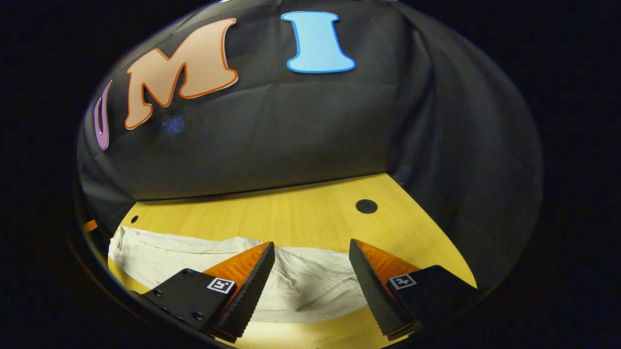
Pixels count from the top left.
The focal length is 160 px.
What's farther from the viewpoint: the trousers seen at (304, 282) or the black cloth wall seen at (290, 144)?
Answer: black cloth wall
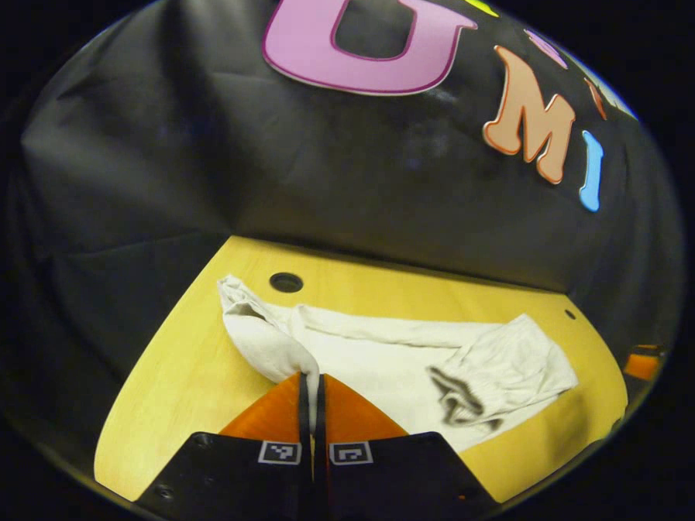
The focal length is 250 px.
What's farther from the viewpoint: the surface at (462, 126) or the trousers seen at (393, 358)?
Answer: surface at (462, 126)
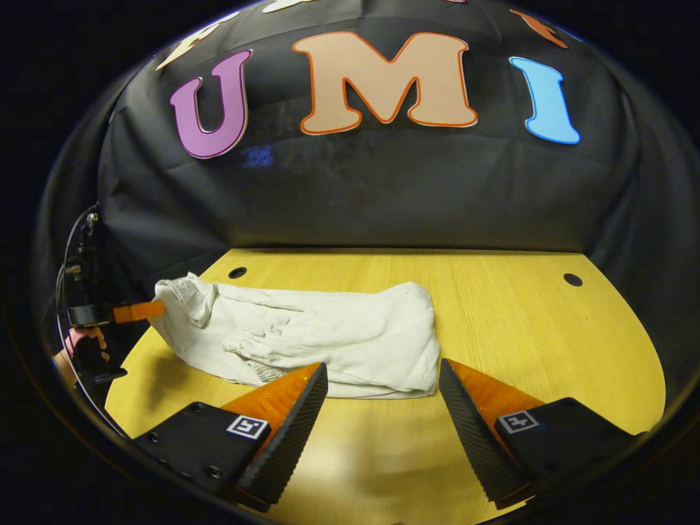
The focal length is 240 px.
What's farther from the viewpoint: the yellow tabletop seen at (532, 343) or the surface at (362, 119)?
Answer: surface at (362, 119)
